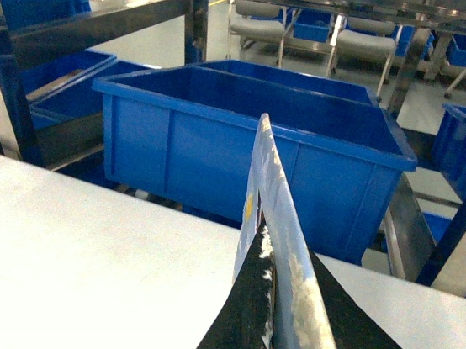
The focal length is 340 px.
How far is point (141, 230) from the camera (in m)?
0.427
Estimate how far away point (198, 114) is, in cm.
47.1
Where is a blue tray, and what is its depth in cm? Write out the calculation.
Pixel: (181, 125)
Opposite edges: (104, 95), (391, 195)
Span in pixels = sqrt((391 - 104)^2 + (195 - 95)^2) = 304 px
Real span: about 44.1 cm
Depth = focal length * real span / span in pixels = 340 * 44.1 / 304 = 49.3 cm
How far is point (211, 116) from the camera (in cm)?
46.6
